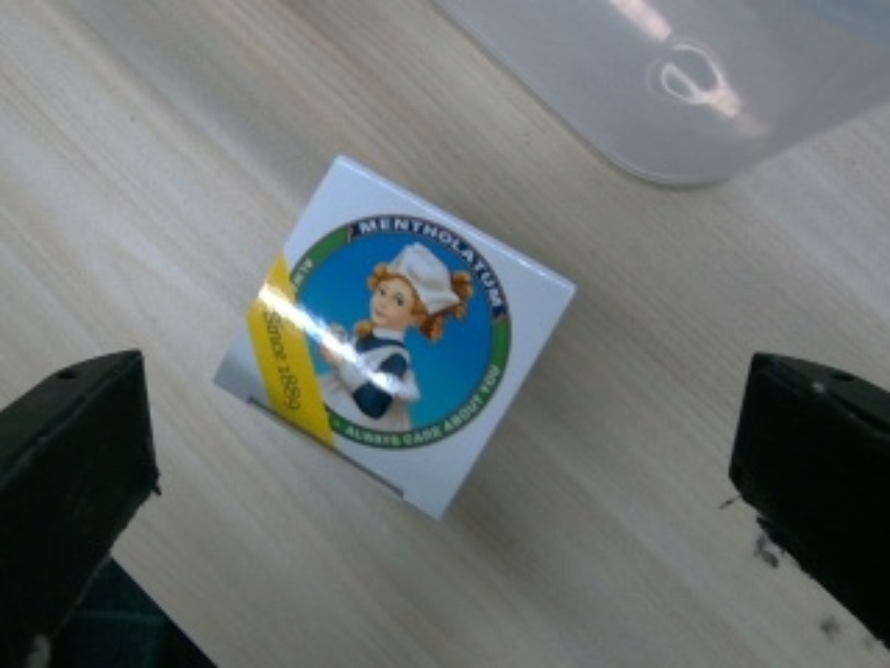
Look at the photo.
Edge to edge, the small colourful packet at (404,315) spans 4.4 centimeters.
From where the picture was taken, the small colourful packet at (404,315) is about 9.7 centimeters away.
